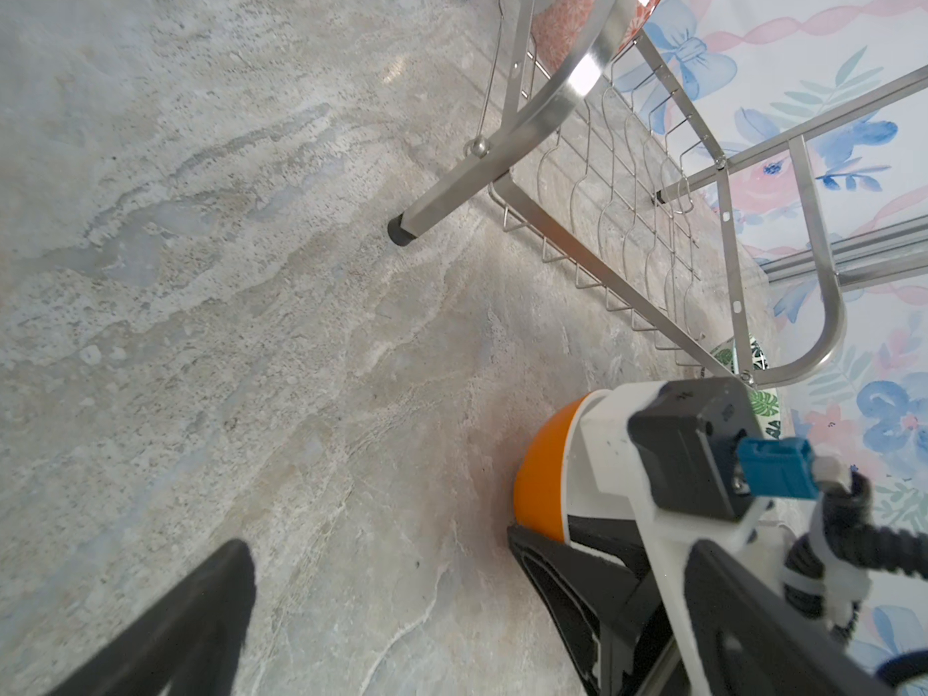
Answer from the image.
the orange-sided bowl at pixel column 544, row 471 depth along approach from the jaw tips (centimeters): 11.1
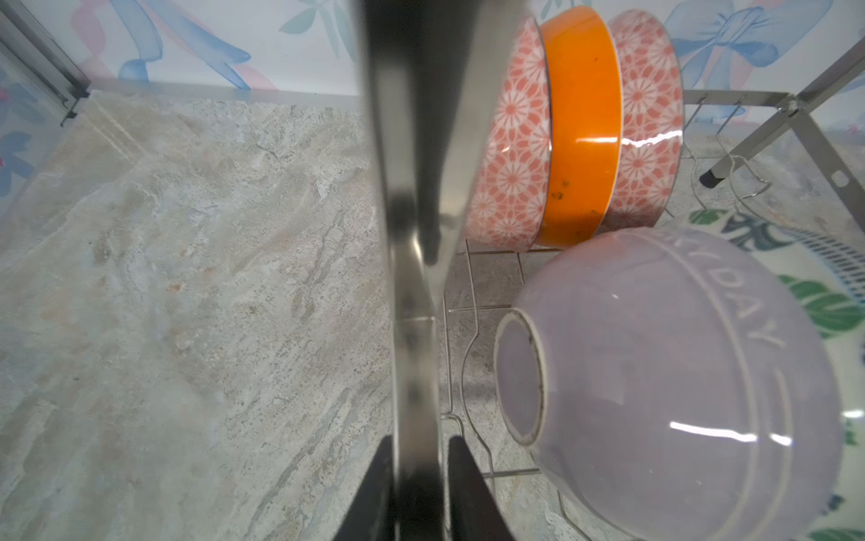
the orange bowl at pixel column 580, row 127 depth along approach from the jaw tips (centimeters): 6.9
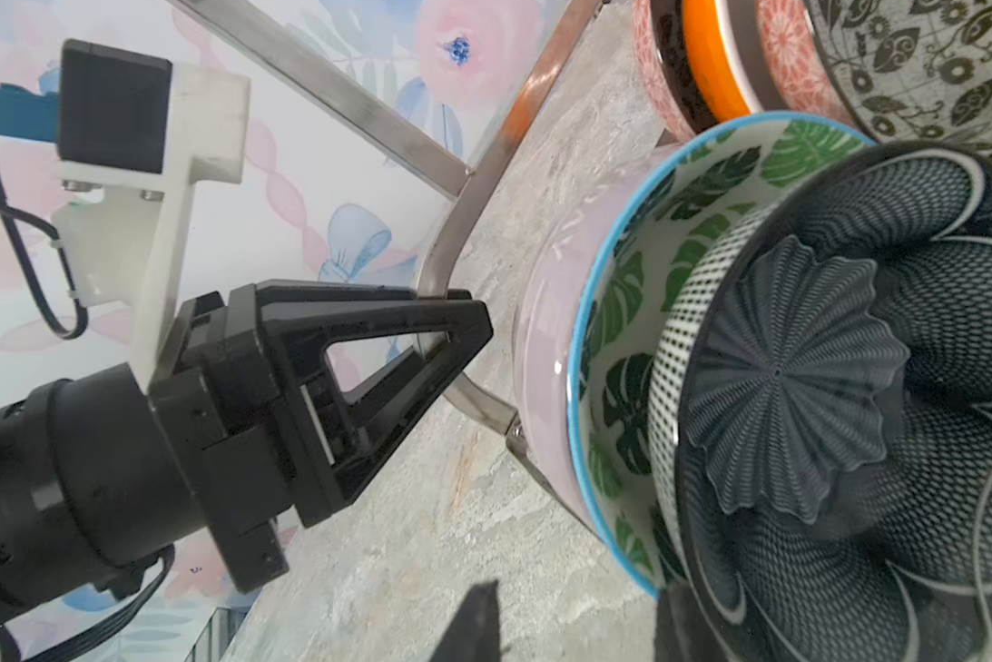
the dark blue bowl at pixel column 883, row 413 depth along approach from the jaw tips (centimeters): 8.0
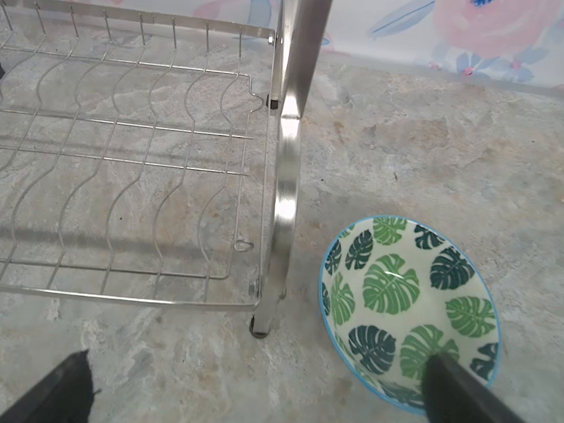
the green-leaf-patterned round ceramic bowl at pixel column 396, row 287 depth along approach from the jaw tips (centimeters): 15.3
